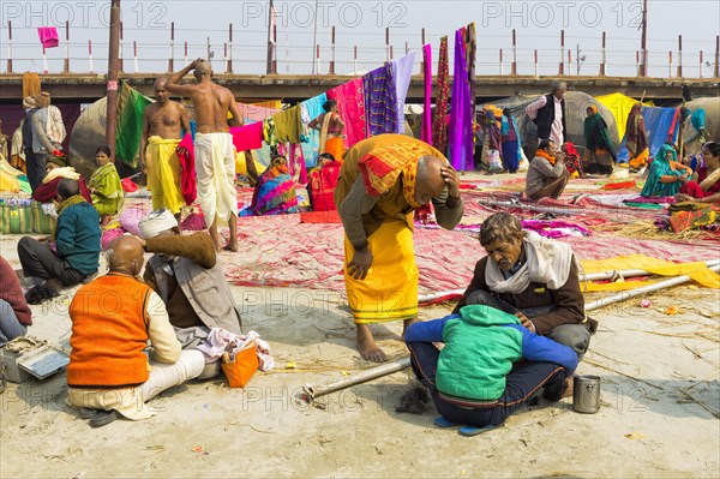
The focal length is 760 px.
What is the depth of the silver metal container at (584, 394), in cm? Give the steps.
Opposite edges: (586, 374), (586, 414)
Physical size ≈ 18.3 cm
Size in pixels = 414 - 374 = 40 px
Depth = focal length * physical size / size in pixels = 760 * 18.3 / 40 = 347.7 cm
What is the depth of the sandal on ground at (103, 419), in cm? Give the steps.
Opposite edges: (88, 423), (119, 414)
Physical size ≈ 15.0 cm
Size in pixels = sqrt((119 - 88)^2 + (423 - 414)^2) = 32 px
Depth = focal length * physical size / size in pixels = 760 * 15.0 / 32 = 356.2 cm
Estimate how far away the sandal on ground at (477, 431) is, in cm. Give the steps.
Opposite edges: (459, 429), (494, 429)
Physical size ≈ 15.7 cm
Size in pixels = 494 - 459 = 35 px
Depth = focal length * physical size / size in pixels = 760 * 15.7 / 35 = 340.9 cm
